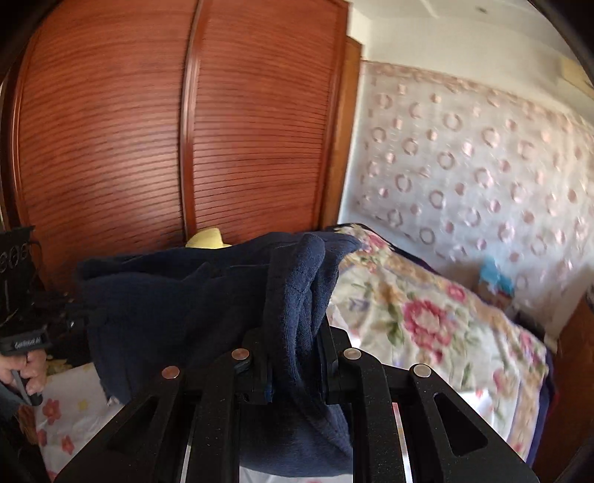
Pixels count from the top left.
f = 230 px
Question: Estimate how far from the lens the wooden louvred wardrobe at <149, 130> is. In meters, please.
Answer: 0.564

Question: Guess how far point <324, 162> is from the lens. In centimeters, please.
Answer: 122.1

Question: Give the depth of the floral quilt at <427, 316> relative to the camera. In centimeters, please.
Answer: 77.3

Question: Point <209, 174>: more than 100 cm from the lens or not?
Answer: no

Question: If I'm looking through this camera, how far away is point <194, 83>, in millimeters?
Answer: 564

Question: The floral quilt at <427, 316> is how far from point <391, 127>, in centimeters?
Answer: 144.0

